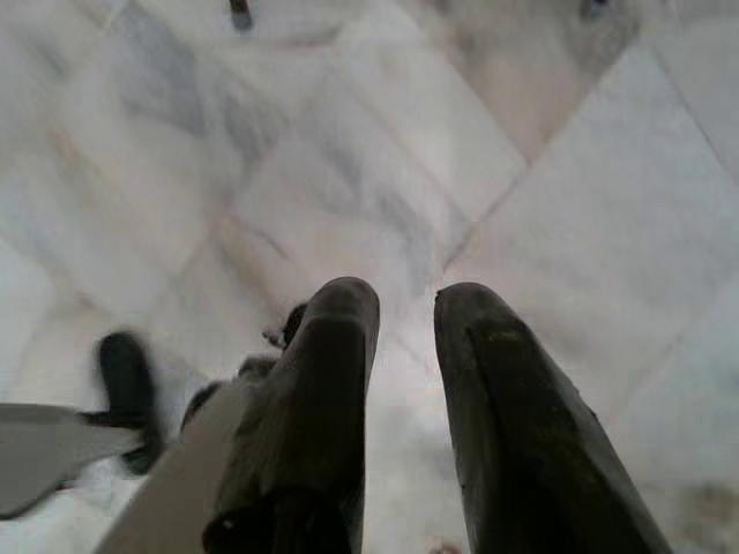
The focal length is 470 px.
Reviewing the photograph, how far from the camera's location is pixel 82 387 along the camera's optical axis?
646mm

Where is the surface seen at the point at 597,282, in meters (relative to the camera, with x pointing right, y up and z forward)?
(0.328, -0.018, 0.657)

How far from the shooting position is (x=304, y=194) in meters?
0.637

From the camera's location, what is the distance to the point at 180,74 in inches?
24.54

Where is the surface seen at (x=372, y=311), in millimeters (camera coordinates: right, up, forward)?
(1, -9, 102)

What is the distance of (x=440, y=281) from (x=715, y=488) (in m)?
0.520

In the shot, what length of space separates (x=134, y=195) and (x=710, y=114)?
2.651 ft

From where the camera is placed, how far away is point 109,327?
64.1 centimetres

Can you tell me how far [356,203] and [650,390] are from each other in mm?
506

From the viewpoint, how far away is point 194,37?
621 millimetres

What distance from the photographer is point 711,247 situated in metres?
0.663

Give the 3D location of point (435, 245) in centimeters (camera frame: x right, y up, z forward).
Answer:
(9.6, 3.4, 64.6)

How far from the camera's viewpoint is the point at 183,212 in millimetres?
635

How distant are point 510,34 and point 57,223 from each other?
0.669 meters

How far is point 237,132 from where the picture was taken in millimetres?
629

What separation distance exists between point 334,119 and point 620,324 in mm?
498

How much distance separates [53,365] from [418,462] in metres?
0.529

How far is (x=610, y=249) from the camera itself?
0.655 metres
